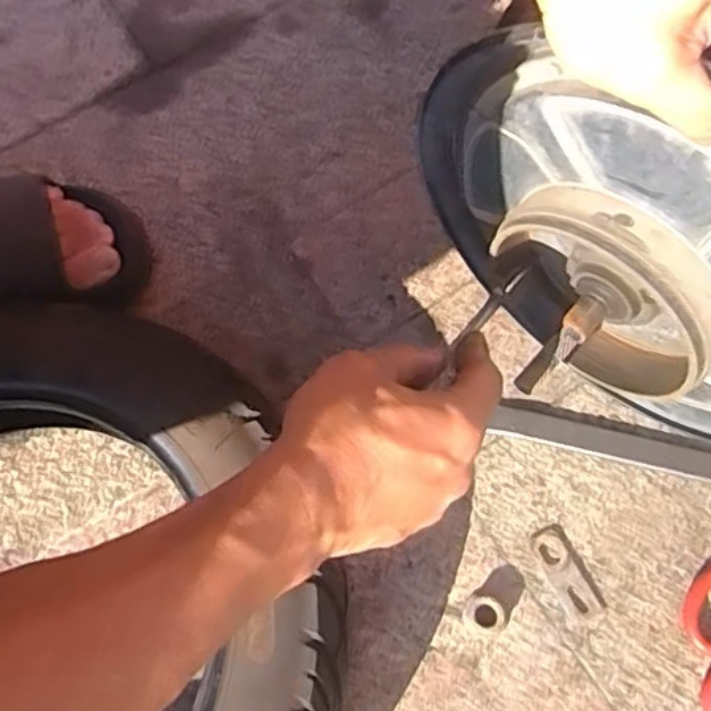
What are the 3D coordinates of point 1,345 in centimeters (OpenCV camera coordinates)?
(-20.8, -0.6, 44.6)

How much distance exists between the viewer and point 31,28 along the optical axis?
2.103 feet

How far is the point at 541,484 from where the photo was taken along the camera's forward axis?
47.9cm

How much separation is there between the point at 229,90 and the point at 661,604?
0.483 metres

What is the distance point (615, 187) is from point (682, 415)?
7.55 inches

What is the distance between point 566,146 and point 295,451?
0.182 meters

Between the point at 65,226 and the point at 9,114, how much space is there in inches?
5.89

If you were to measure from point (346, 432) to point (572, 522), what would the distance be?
237 millimetres

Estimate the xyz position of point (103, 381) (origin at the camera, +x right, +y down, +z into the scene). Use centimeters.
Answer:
(-14.5, 1.5, 43.6)

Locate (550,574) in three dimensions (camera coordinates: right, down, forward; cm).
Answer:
(11.8, 13.2, 45.8)

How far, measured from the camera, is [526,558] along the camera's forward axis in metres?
0.463

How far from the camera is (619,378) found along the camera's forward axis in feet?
1.342

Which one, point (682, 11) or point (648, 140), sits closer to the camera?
point (682, 11)

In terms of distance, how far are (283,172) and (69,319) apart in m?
0.207

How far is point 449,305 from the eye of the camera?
532mm

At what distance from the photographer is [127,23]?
64.2 centimetres

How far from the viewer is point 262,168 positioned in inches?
22.81

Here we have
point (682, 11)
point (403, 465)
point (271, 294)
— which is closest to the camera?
point (682, 11)

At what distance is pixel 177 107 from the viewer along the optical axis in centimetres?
60.3

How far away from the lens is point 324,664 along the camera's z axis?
1.253ft

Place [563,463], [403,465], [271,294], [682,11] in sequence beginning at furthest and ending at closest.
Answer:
[271,294], [563,463], [403,465], [682,11]

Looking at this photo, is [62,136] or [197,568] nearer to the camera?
[197,568]
